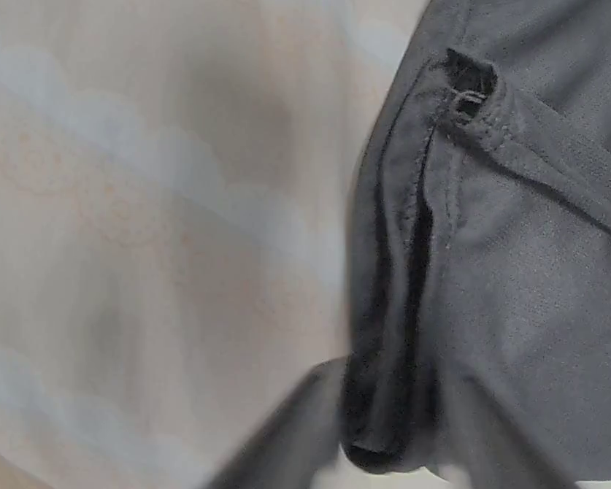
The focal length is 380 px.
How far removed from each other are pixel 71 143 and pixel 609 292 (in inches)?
8.15

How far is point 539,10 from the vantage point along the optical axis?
0.127 meters

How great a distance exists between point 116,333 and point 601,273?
179 millimetres

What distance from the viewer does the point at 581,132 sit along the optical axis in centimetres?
12.8

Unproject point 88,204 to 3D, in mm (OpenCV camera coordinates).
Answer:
(-59, -9, 99)

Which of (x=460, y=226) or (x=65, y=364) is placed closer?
(x=65, y=364)

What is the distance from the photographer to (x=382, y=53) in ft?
0.379

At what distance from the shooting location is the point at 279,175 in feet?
0.359

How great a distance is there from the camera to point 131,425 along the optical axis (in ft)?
0.333

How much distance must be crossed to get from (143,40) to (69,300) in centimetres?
7.5

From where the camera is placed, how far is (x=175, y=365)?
0.104 meters

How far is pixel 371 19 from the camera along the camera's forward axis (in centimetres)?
11.5

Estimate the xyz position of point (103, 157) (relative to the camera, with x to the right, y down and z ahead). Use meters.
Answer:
(-0.057, -0.022, 0.100)

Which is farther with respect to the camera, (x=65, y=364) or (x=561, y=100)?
(x=561, y=100)

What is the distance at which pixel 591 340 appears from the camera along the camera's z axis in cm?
13.3

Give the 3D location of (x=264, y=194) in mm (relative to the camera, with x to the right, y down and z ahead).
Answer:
(-12, -14, 108)

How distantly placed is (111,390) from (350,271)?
7.5 centimetres

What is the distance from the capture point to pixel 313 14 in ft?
0.364

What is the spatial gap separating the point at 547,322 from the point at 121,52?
0.174 m

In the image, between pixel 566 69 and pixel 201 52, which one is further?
pixel 566 69

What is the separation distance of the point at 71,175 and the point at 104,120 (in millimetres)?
17
